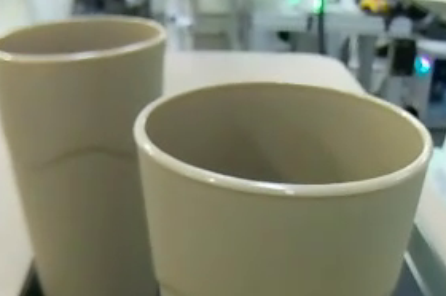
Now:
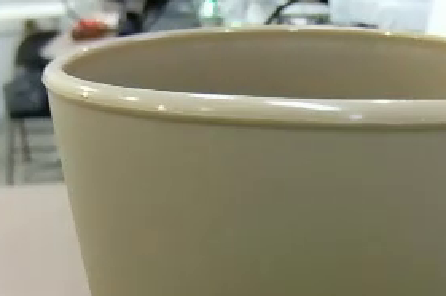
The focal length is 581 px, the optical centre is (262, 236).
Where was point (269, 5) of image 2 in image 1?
out of view
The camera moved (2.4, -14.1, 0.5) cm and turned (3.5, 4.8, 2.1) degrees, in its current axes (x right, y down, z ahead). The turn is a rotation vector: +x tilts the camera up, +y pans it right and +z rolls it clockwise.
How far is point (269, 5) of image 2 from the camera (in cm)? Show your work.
Same point in image 1: out of view, so can't triangulate
Estimated depth ≈ 194.0 cm
